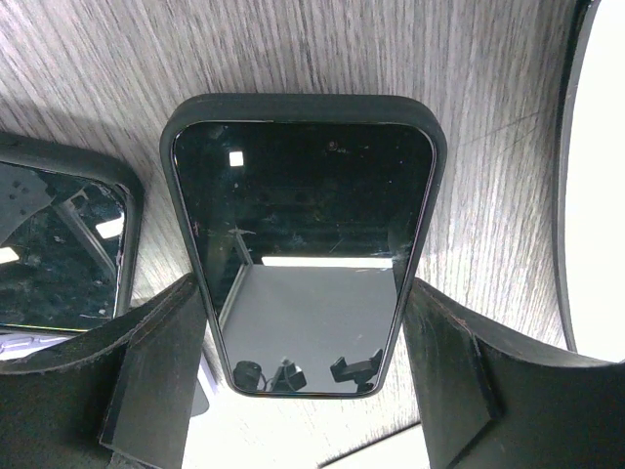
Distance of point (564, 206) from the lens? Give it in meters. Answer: about 0.13 meters
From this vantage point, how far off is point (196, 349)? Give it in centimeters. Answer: about 13 centimeters
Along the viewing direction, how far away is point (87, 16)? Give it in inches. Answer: about 4 inches
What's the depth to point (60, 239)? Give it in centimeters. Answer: about 12 centimeters
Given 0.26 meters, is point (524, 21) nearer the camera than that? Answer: yes
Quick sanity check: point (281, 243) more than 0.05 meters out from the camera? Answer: yes
